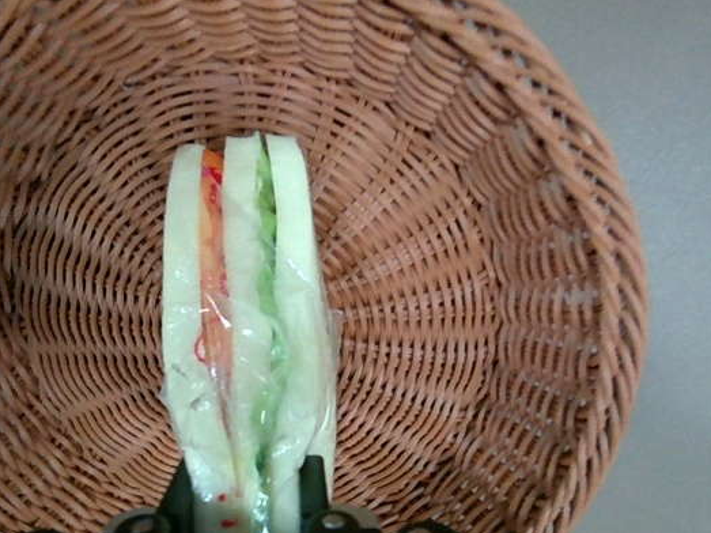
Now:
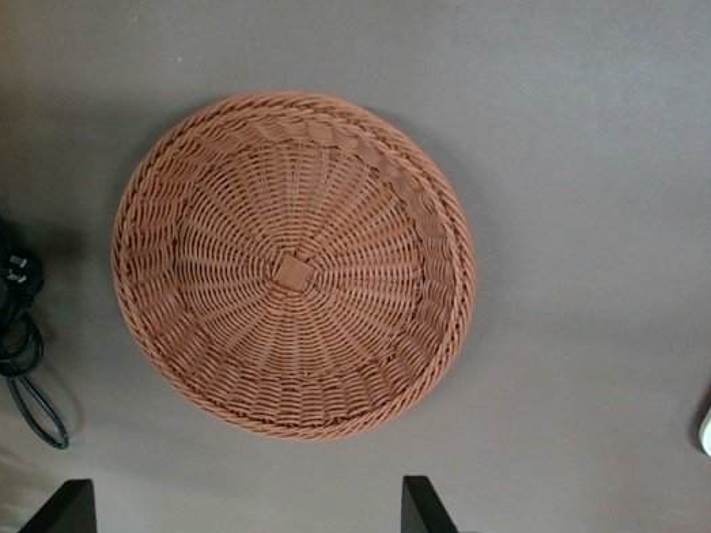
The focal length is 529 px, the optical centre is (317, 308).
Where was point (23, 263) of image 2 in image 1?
out of view
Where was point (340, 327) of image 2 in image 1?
hidden
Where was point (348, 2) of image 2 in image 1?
out of view
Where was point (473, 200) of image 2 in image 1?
hidden
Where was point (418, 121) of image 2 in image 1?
hidden
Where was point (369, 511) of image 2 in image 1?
out of view
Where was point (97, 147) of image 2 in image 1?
out of view
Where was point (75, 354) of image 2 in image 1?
out of view
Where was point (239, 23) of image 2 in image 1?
out of view
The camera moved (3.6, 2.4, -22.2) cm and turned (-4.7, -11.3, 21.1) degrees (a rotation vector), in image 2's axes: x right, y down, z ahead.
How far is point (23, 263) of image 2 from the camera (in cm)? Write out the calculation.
Match in image 1: out of view, so can't triangulate
Depth by eye ≈ 47.9 cm
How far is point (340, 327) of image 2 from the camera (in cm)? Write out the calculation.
Match in image 1: hidden, so can't triangulate
Depth by eye ≈ 47.0 cm
